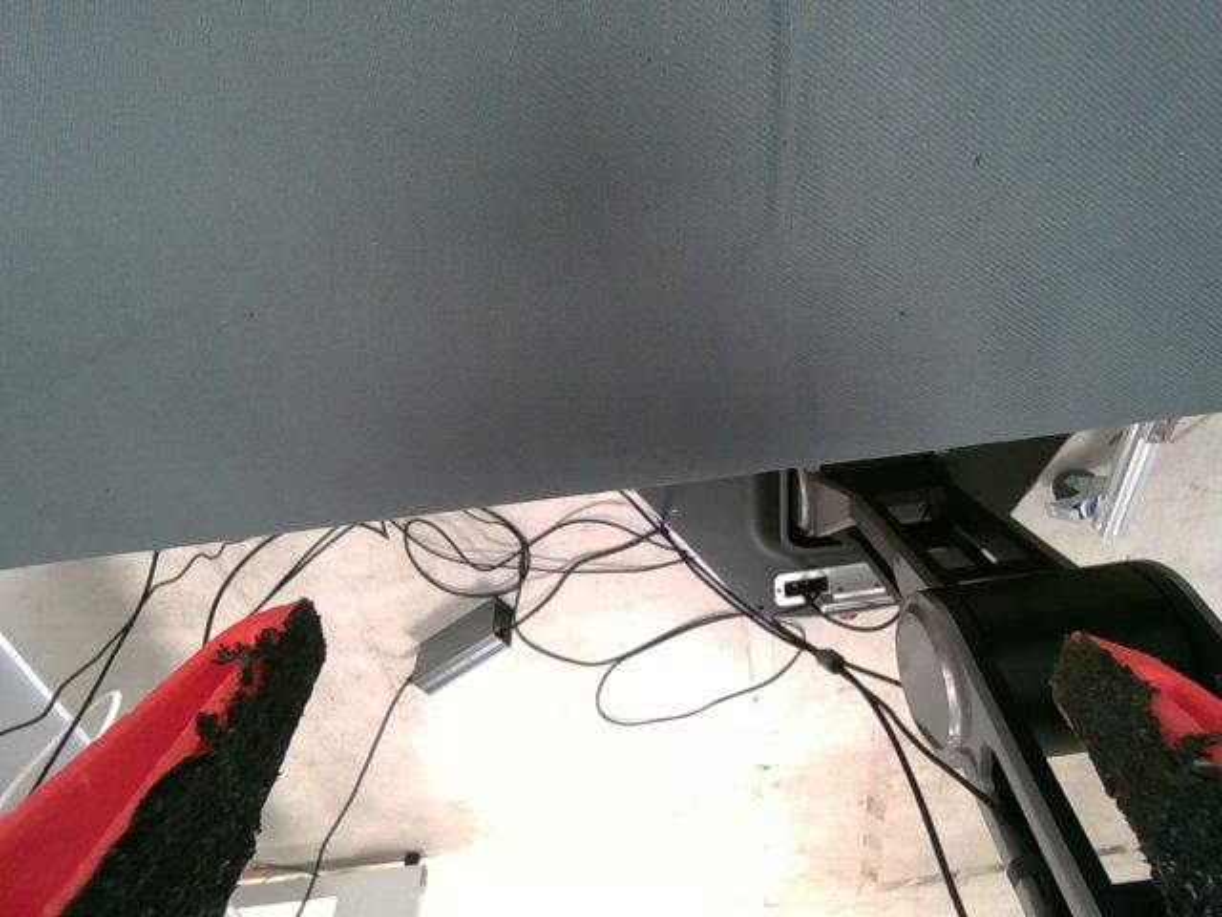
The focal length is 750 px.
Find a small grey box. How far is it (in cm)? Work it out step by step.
Pixel: (482, 631)
Opposite edges: (413, 674), (512, 615)
Apparent size = sqrt((512 - 413)^2 + (674 - 615)^2) = 115 px
Physical size ≈ 21.7 cm
Distance from the camera = focal length * physical size / apparent size = 750 * 21.7 / 115 = 141.5 cm
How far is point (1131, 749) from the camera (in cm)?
8.1
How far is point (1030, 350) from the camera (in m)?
0.195
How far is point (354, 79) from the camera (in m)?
0.150
